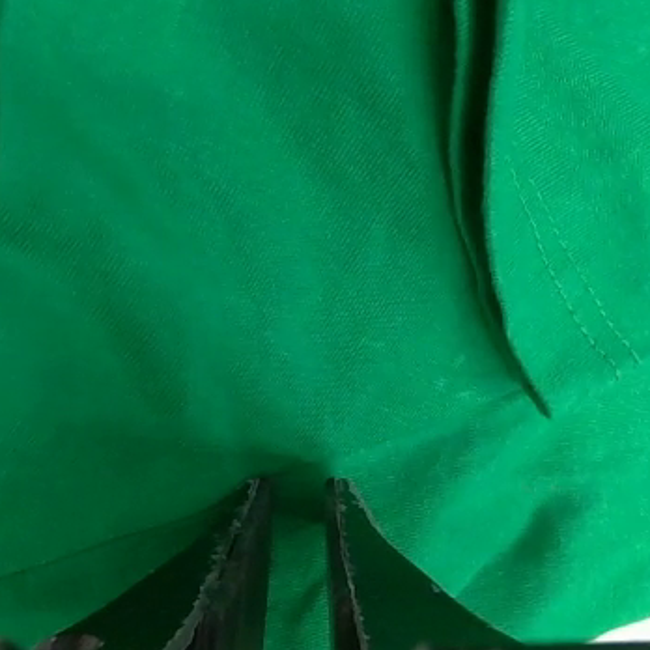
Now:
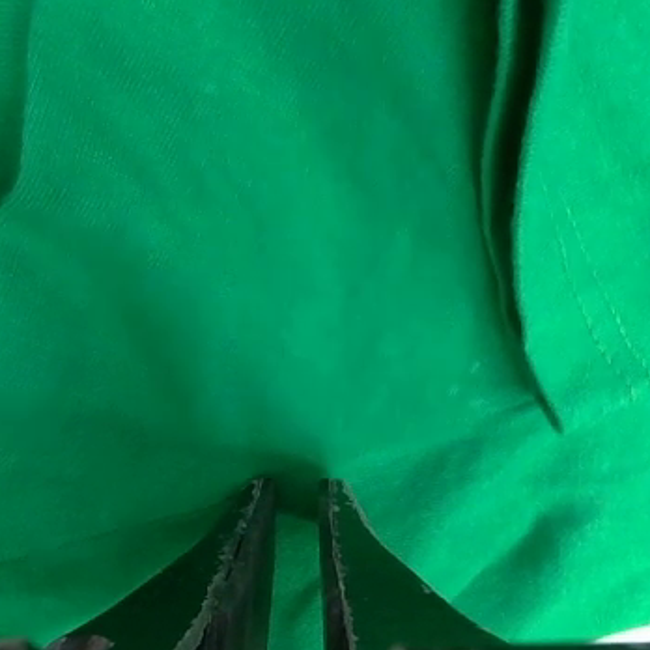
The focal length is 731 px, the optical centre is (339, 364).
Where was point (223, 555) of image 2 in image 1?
on the gripper
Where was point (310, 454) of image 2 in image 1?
moved
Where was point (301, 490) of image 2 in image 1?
moved
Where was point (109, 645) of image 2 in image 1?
on the gripper
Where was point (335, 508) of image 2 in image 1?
on the gripper
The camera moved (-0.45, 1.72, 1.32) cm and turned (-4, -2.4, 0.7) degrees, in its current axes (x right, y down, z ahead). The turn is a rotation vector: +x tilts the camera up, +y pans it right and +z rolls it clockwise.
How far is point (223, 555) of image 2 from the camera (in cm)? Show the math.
Match in image 1: it moves with the camera, so can't triangulate
Depth by eye ≈ 10.0 cm
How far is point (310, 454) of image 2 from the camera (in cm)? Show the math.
Match in image 1: it moved, so can't triangulate
Depth by eye ≈ 14.4 cm
